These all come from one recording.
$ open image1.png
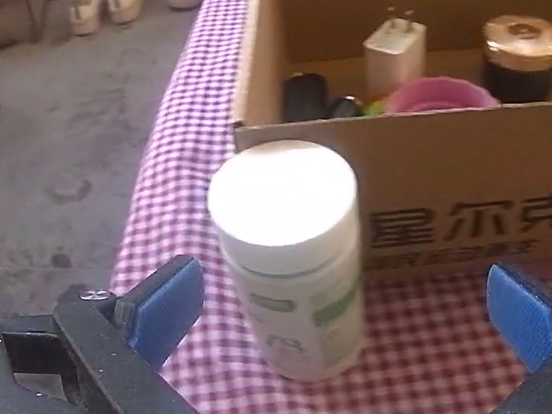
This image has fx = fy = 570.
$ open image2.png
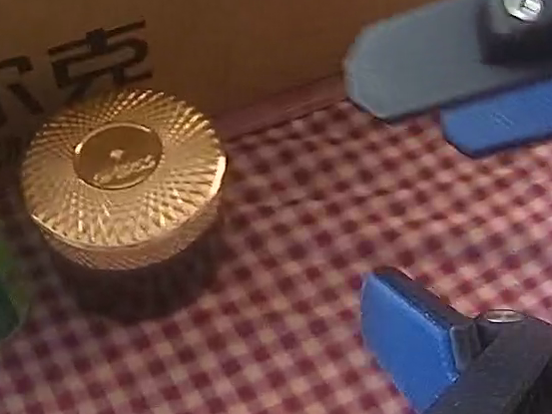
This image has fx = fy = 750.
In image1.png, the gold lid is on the right.
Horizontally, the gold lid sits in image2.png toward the left.
